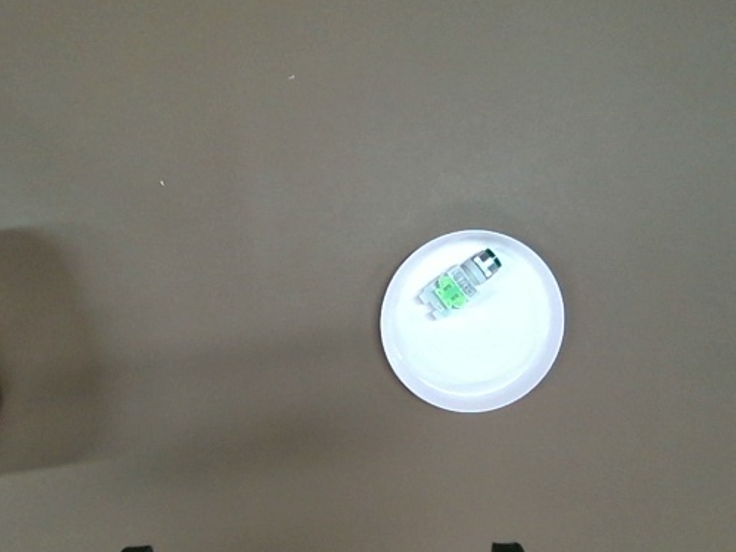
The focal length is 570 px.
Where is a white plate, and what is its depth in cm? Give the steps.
Pixel: (477, 359)
Opposite edges: (381, 320), (563, 320)
Apparent size = 563 − 381 = 182 px
Physical size ≈ 18.3 cm
Distance from the camera = focal length × physical size ÷ apparent size = 570 × 18.3 ÷ 182 = 57.3 cm
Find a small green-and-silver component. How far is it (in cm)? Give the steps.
Pixel: (454, 287)
Opposite edges: (431, 306), (496, 256)
Apparent size = √((496 − 431)² + (306 − 256)²) = 82 px
Physical size ≈ 8.0 cm
Distance from the camera = focal length × physical size ÷ apparent size = 570 × 8.0 ÷ 82 = 55.6 cm
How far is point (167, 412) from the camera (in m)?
0.610
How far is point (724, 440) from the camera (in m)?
0.600
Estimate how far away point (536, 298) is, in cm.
58.0
